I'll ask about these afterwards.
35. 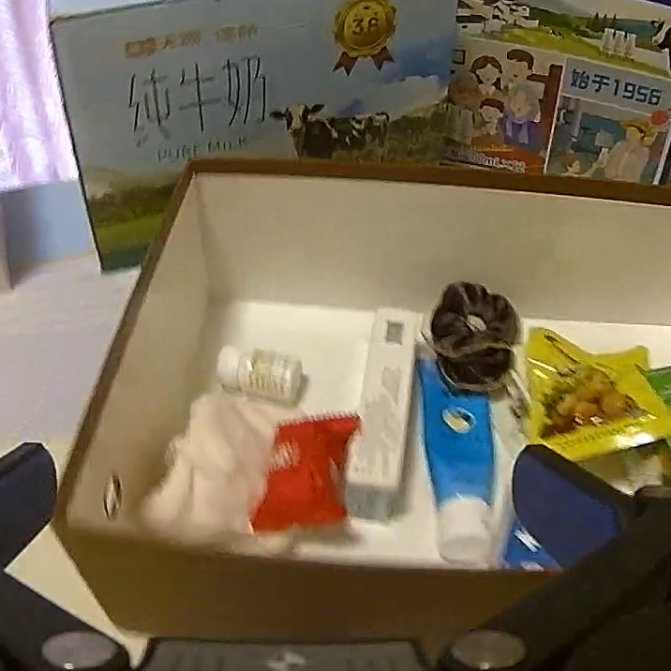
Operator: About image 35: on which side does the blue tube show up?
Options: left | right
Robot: right
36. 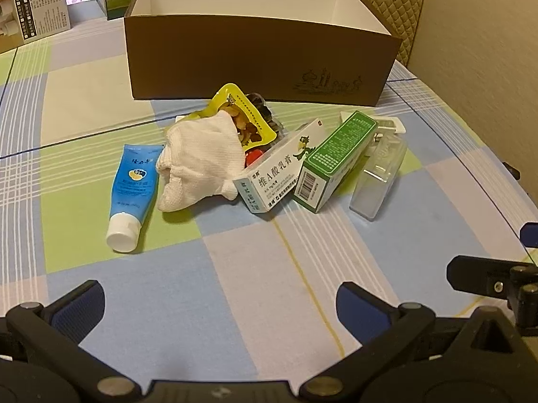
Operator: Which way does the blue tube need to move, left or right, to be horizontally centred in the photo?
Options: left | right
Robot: right
